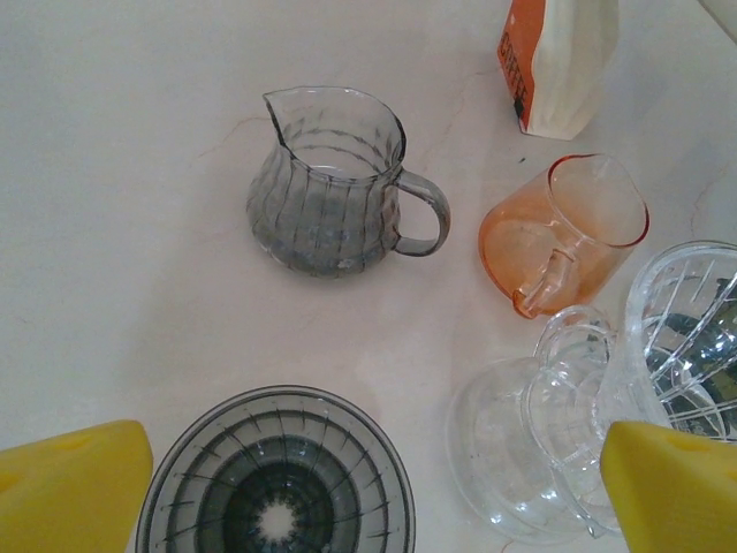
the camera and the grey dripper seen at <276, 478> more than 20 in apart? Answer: No.
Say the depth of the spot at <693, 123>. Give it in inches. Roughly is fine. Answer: 20 in.
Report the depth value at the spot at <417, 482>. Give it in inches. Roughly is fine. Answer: 11 in.
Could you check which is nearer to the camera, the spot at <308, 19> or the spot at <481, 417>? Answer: The spot at <481, 417>.
